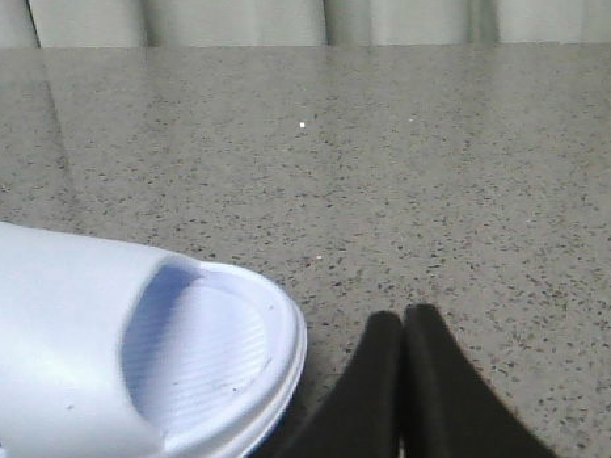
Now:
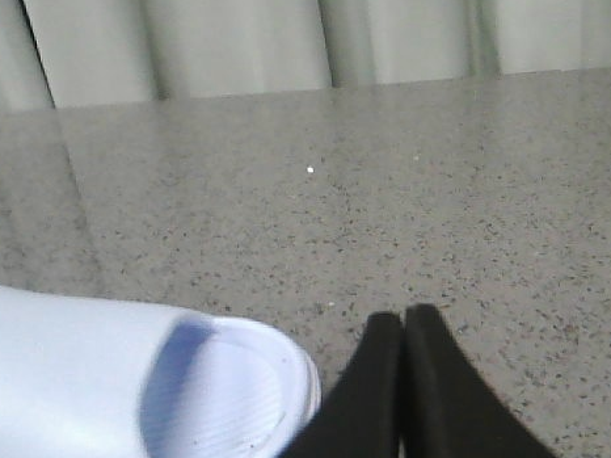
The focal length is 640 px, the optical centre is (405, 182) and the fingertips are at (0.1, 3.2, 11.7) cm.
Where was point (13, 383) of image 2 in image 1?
out of view
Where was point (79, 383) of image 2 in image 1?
[61, 318]
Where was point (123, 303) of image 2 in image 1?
[110, 242]
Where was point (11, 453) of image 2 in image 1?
out of view
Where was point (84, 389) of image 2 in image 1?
[66, 324]
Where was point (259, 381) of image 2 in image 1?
[245, 326]
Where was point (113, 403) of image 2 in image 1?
[94, 340]
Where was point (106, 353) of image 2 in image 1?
[89, 290]
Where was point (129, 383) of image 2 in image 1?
[111, 321]
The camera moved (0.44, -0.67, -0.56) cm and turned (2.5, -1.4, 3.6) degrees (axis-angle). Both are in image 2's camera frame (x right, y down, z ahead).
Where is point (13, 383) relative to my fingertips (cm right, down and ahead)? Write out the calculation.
Match in image 1: out of view, so can't triangulate
Depth by eye ≈ 18.0 cm
Right of the camera = (x − centre x) × depth ÷ focal length = (13 − 405) × 18.0 ÷ 640 = -11.0 cm
Down from the camera = (y − centre y) × depth ÷ focal length = (383 − 182) × 18.0 ÷ 640 = 5.7 cm
From the fingertips = (right, down, depth) − fingertips = (-11.0, 5.7, 18.0) − (0.1, 3.2, 11.7) = (-11.1, 2.5, 6.3) cm
Between the fingers? no
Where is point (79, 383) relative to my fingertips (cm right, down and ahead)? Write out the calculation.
Match in image 1: (61, 318)
Lens distortion: small
Without the rotation = (61, 318) rotated by (-2.5, 1.4, -3.6) degrees = (87, 366)
Shift in y = 366 − 383 = -17 px
Pixels from centre = 366 − 182 = 184 px
Depth = (focal length × move down − pixels from centre × move ahead) ÷ shift = (640 × (-0.67) − 184 × (-0.56)) ÷ (-17) = (-428.8 − (-103.04)) ÷ (-17) = -325.76 ÷ (-17) = 19.2 cm
Right of the camera = (x − centre x) × depth ÷ focal length = (79 − 405) × 19.2 ÷ 640 = -9.8 cm
Down from the camera = (y − centre y) × depth ÷ focal length = (383 − 182) × 19.2 ÷ 640 = 6.0 cm
From the fingertips = (right, down, depth) − fingertips = (-9.8, 6.0, 19.2) − (0.1, 3.2, 11.7) = (-9.9, 2.8, 7.5) cm
Between the fingers? no
